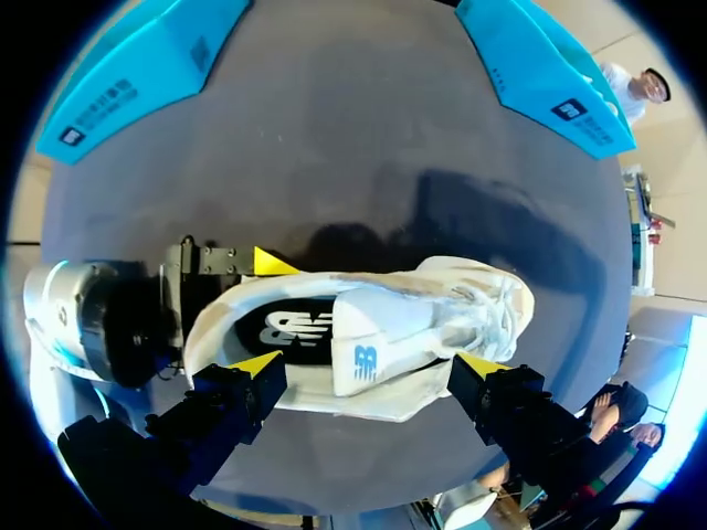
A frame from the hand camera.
From the viewpoint of this photo, the spot at (x=526, y=322) is 182 millimetres away.
The offset in depth of the spot at (x=178, y=229) relative to the spot at (x=286, y=287) is 56 millimetres.
The range offset of the spot at (x=494, y=104) beyond the spot at (x=465, y=301) is 89 millimetres.
The real-world distance between the spot at (x=518, y=326) and the spot at (x=286, y=287) is approximately 195 millimetres.
A straight line from the spot at (x=178, y=229) to the spot at (x=328, y=184) would be 162 millimetres long.
From where the picture was taken, the spot at (x=328, y=184) is about 202 millimetres away.
From the viewpoint of this photo, the spot at (x=518, y=326) is 178 millimetres away.
